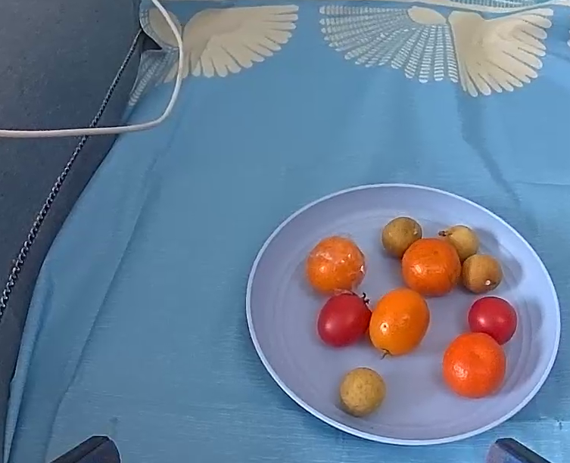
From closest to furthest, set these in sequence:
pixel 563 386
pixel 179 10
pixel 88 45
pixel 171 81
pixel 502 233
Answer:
pixel 563 386 < pixel 502 233 < pixel 88 45 < pixel 171 81 < pixel 179 10

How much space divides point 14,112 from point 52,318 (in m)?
0.144

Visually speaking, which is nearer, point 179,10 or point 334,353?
point 334,353

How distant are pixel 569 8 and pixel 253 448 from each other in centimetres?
53.2

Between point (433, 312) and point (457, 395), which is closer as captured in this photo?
point (457, 395)

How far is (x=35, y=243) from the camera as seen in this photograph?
0.372 meters

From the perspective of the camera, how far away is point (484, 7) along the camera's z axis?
1.883ft

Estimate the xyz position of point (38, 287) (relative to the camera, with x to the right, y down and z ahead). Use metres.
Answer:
(-0.171, 0.035, 0.365)

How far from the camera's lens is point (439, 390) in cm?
30.4

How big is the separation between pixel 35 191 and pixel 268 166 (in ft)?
0.590

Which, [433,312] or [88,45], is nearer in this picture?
[433,312]

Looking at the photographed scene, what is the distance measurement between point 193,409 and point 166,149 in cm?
23.7

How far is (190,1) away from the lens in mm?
582

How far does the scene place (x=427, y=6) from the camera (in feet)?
1.916

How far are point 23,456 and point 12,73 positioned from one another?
259 mm

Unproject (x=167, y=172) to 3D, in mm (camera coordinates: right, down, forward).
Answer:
(-94, -48, 447)

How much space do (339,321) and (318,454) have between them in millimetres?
77

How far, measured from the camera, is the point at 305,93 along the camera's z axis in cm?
50.9

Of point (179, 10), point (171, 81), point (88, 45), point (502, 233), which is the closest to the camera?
point (502, 233)

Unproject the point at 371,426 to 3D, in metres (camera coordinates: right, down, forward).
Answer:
(0.046, 0.104, 0.289)

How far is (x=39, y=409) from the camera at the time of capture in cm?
31.4

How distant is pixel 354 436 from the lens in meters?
0.293

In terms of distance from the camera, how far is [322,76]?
52.6 centimetres
